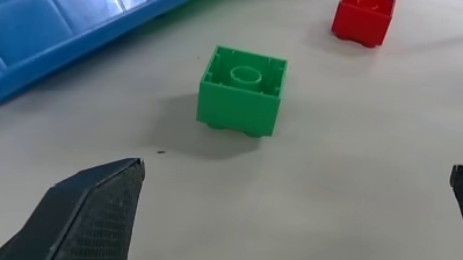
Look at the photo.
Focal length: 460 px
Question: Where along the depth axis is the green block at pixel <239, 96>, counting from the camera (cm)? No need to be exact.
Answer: Approximately 18 cm.

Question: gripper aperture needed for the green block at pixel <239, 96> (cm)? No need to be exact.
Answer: Approximately 3 cm.

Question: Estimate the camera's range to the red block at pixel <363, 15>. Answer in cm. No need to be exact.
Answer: Approximately 27 cm.

